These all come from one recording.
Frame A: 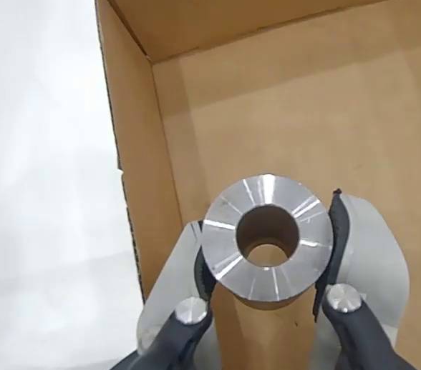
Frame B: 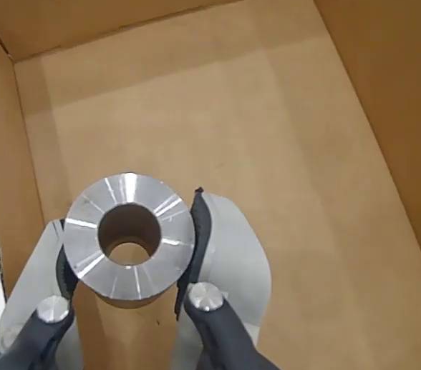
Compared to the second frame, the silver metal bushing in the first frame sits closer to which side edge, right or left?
Right
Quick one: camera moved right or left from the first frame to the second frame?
Right
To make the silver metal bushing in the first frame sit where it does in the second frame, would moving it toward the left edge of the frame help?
Yes
